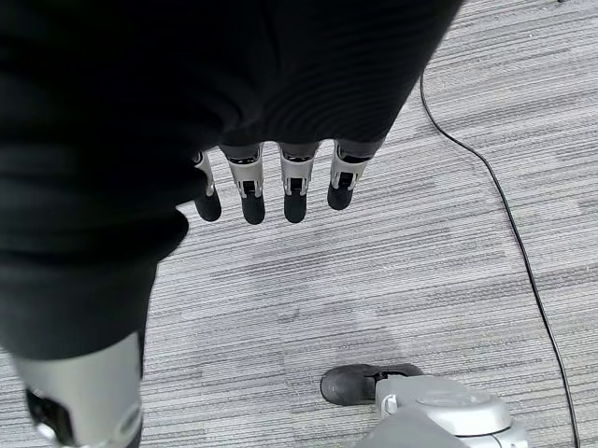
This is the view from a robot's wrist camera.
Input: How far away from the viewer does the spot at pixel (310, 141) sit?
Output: Approximately 99 millimetres.
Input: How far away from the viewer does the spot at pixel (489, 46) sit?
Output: Approximately 672 millimetres.
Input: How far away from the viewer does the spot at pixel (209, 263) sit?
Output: Approximately 658 millimetres.
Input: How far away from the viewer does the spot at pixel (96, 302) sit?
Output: Approximately 49 millimetres.
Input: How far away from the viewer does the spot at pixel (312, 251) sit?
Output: Approximately 624 millimetres.
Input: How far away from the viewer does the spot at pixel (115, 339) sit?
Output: Approximately 57 millimetres.
